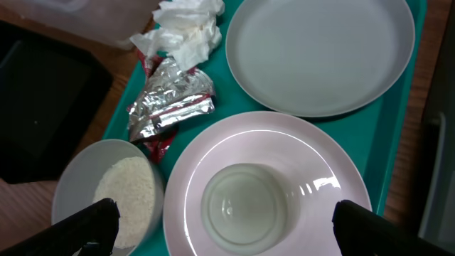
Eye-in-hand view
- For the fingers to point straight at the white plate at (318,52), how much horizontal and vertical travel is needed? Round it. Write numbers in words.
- right ten centimetres, up four centimetres
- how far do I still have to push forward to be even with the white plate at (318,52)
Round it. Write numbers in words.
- twenty centimetres
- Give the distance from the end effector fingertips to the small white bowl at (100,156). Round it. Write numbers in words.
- twenty-two centimetres
